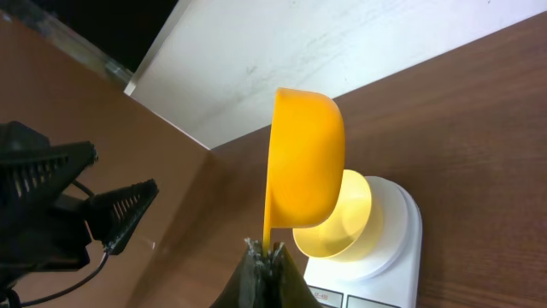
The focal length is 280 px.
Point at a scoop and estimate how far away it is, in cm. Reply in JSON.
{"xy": [306, 137], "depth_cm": 10.1}
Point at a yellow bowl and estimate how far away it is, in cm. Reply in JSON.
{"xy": [340, 239], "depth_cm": 36.1}
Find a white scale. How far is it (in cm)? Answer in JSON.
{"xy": [371, 282], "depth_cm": 31.7}
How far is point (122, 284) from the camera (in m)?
0.868
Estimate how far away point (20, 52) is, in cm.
84.9
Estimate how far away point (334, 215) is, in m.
0.392
